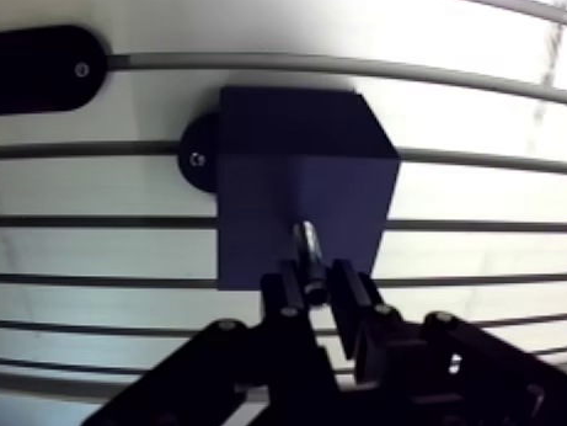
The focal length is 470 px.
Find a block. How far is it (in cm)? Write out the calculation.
Pixel: (303, 181)
Opposite edges: (217, 187), (393, 194)
Size in the image = sqrt((393 - 217)**2 + (194 - 187)**2) = 176 px
Actual size ~ 7.4 cm
Distance = focal length * actual size / size in the image = 470 * 7.4 / 176 = 19.8 cm
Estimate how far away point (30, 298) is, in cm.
32.6
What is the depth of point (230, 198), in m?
0.19
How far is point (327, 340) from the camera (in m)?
0.35
